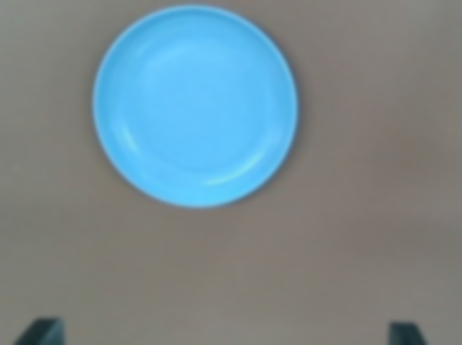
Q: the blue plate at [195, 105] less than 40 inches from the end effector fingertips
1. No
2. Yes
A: 2.
